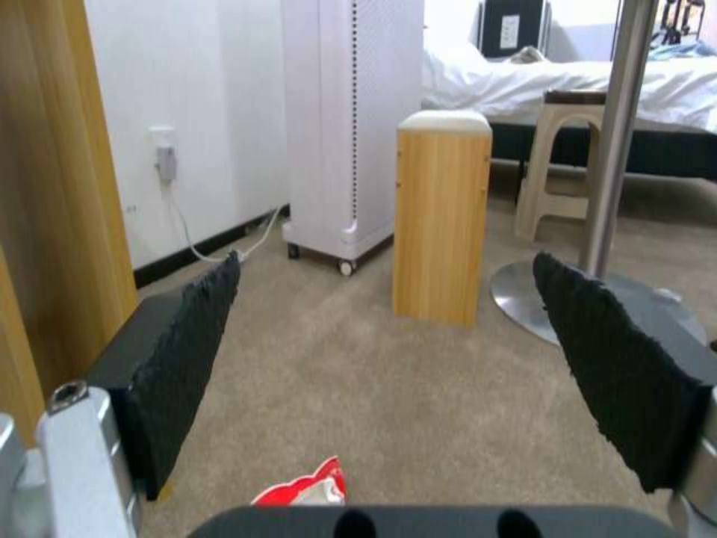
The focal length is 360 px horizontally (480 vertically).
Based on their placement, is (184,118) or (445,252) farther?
(184,118)

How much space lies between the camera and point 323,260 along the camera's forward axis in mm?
1427

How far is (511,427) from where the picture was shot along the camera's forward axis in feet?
2.39

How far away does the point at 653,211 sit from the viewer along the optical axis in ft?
6.42

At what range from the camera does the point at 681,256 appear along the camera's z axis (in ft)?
4.76

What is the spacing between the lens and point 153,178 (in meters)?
1.22

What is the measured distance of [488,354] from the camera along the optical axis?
0.93 meters

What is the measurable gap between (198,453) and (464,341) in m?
0.67

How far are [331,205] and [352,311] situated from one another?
1.033 ft

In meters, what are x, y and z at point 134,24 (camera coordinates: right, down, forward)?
(-0.696, -0.562, 1.103)

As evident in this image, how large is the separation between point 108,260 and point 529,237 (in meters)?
1.58

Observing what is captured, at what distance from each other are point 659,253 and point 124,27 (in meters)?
2.04

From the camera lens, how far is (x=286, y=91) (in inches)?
48.86

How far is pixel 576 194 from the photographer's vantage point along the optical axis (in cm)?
157.2

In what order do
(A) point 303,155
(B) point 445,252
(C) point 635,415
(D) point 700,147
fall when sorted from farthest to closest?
1. (D) point 700,147
2. (A) point 303,155
3. (B) point 445,252
4. (C) point 635,415

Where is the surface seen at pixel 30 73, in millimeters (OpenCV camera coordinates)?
(-411, -181, 447)

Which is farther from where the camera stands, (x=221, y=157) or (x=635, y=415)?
(x=221, y=157)
